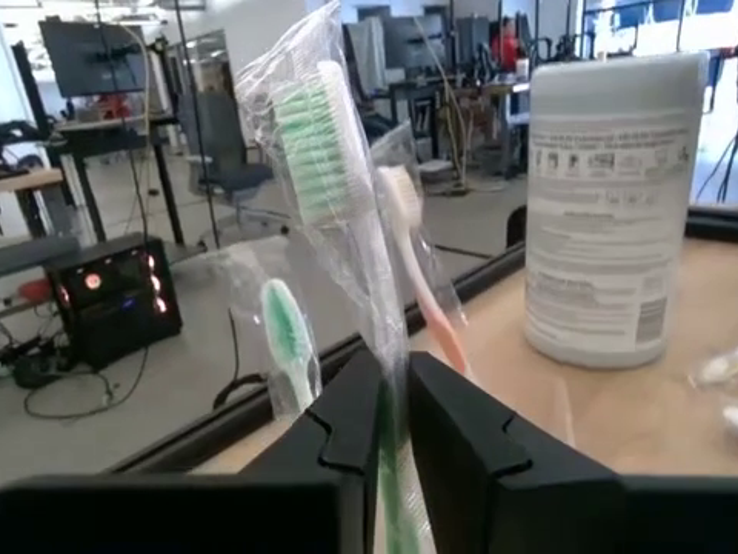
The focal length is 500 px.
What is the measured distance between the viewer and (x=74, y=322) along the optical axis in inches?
81.64

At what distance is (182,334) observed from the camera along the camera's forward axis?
2.406 m

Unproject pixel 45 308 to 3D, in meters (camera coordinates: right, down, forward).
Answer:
(-1.597, 0.156, 2.363)

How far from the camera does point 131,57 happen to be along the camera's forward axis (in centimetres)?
265.1

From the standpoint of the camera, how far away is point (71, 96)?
252.3cm

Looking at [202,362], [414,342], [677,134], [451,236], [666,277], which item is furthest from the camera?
[451,236]

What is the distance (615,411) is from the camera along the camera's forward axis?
333mm

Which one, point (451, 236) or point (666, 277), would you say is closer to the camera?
point (666, 277)

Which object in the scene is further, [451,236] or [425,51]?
[425,51]

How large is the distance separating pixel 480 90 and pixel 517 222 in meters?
4.282

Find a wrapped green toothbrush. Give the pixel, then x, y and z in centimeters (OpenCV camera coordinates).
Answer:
(328, 170), at (-0.9, -2.3, 11.0)

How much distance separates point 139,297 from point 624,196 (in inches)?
90.65

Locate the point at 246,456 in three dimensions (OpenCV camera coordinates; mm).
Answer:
(-80, 117, 321)

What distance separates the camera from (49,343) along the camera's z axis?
2218 millimetres

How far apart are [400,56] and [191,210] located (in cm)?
231.9

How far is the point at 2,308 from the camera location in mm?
2239

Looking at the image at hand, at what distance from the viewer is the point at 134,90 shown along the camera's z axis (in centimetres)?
271.5

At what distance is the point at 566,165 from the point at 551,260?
7.1 centimetres
